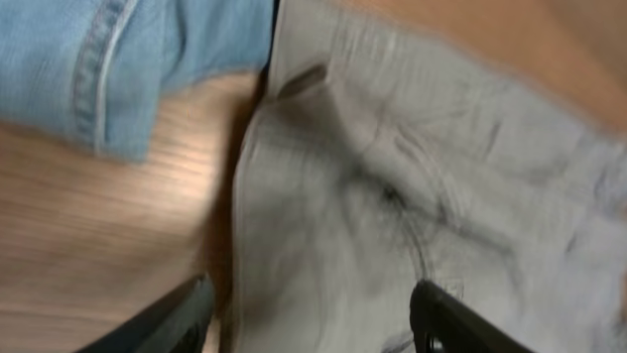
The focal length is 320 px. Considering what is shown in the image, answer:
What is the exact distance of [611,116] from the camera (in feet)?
1.44

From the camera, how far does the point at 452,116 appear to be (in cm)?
28.1

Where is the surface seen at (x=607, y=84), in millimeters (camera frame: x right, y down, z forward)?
(403, -126, 436)

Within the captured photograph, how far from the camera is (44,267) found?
0.472 ft

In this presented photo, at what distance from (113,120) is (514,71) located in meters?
0.36

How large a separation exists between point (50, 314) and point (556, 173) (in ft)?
1.51

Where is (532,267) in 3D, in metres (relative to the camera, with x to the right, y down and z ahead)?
(0.231, 0.096, 0.336)

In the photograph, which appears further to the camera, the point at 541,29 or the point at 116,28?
the point at 541,29

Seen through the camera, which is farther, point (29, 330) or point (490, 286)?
point (490, 286)

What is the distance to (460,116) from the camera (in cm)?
28.6

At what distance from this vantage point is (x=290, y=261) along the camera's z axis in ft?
0.65

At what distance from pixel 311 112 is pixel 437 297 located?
0.14 m

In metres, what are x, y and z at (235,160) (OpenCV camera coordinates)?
(-0.045, -0.009, 0.187)

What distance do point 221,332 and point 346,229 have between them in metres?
0.10

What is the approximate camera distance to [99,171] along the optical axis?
0.15 meters

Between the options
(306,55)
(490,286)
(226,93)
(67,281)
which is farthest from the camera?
(490,286)

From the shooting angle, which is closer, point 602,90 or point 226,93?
point 226,93

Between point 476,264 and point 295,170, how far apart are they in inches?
7.87

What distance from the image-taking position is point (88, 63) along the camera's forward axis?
12.0 centimetres

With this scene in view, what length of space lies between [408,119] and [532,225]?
0.661 feet

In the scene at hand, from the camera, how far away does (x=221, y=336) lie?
0.18 m

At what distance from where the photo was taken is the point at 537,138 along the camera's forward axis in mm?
348

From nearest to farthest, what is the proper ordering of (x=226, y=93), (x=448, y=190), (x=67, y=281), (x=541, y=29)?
(x=67, y=281), (x=226, y=93), (x=448, y=190), (x=541, y=29)
